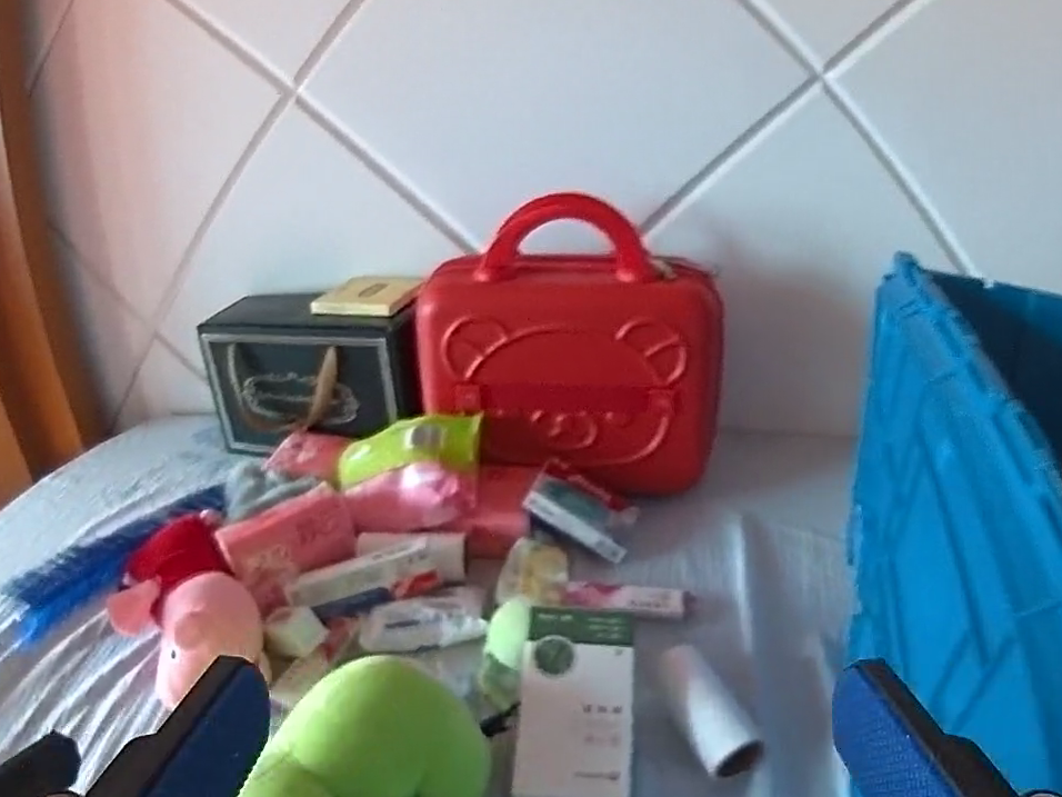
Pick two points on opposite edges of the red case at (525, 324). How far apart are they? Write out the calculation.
Actual size ≈ 29.1 cm
Edges: (417, 300), (720, 369)
Size in pixels = √((720 − 417)² + (369 − 300)²) = 311 px
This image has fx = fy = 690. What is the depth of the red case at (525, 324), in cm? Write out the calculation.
Distance = focal length × actual size / size in pixels = 690 × 29.1 / 311 = 64.6 cm
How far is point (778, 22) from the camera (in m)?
0.58
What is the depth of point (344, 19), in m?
0.63
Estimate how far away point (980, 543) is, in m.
0.22
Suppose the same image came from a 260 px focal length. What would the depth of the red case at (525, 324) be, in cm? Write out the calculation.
Distance = focal length × actual size / size in pixels = 260 × 29.1 / 311 = 24.3 cm
